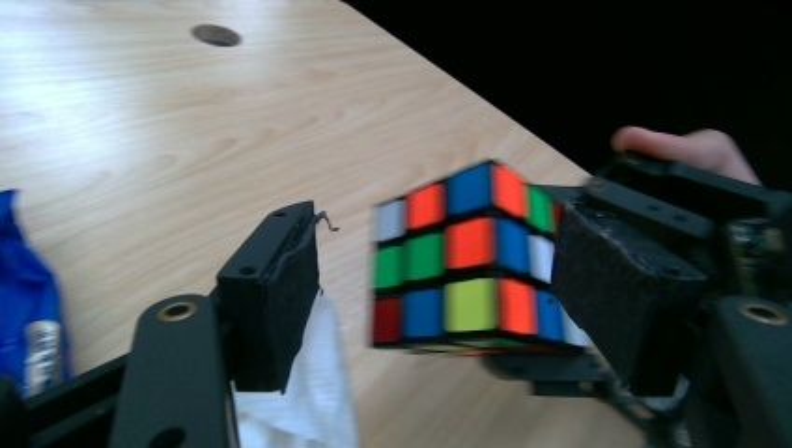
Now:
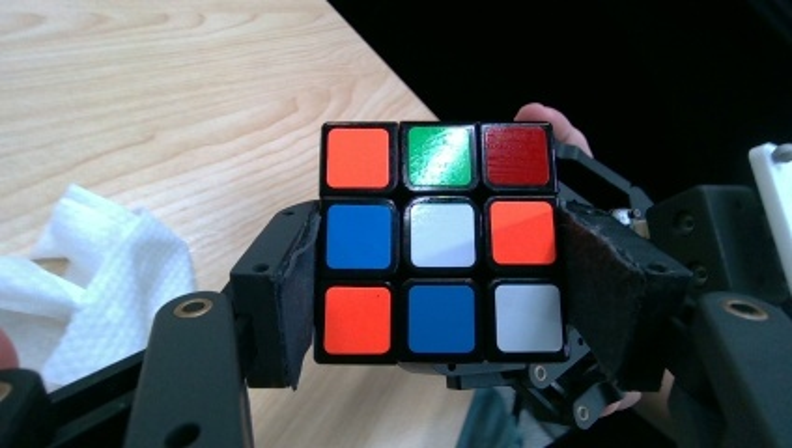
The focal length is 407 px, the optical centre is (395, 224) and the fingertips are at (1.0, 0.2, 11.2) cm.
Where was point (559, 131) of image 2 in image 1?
[659, 150]
